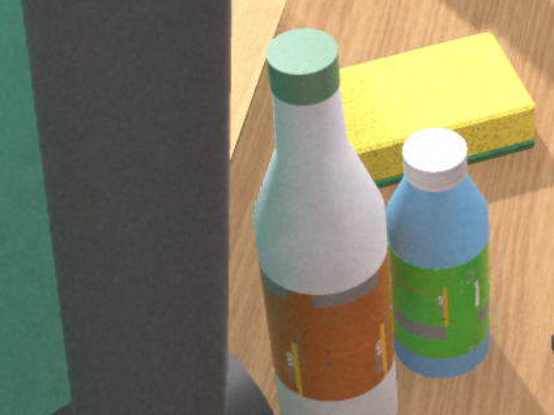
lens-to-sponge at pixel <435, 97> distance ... 101.8 centimetres
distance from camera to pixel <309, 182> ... 77.2 centimetres
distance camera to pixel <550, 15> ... 111.5 centimetres
